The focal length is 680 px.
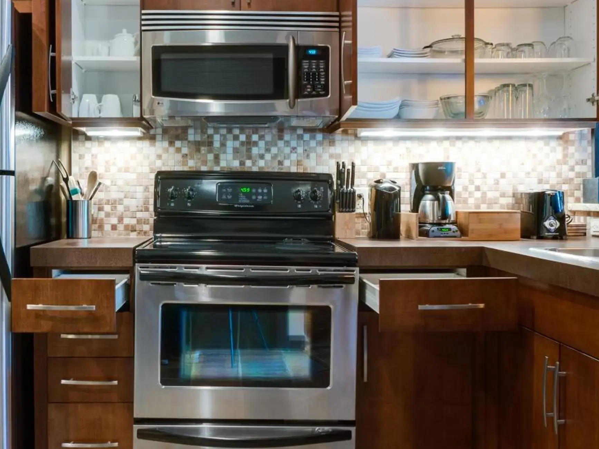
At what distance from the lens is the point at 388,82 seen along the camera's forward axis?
277 centimetres

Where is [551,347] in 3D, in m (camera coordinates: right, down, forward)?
(0.65, 0.32, 1.78)

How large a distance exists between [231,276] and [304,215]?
52 cm

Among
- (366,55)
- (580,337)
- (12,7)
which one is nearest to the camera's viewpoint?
(580,337)

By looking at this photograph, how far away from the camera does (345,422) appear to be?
2166 millimetres

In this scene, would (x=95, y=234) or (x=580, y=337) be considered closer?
(x=580, y=337)

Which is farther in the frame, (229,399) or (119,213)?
(119,213)

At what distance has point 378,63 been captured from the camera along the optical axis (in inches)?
101

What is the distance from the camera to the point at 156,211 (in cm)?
250

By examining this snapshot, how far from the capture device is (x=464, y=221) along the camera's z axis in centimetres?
254

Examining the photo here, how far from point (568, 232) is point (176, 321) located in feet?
5.07

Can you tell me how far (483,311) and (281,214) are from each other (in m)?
0.89

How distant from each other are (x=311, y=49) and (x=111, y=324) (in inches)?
49.1

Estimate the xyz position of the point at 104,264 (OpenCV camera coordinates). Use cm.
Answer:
(-62, 13, 218)

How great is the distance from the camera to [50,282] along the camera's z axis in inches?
76.0

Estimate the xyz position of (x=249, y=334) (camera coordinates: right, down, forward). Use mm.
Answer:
(-156, 347, 2146)

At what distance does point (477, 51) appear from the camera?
8.48ft

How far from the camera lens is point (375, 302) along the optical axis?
1961 mm

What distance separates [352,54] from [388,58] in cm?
27

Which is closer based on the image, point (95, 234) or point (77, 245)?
point (77, 245)

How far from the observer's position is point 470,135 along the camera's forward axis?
2.82m

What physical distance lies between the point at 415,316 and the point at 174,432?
0.86m

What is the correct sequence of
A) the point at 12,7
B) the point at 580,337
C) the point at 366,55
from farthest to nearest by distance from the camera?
the point at 366,55, the point at 12,7, the point at 580,337
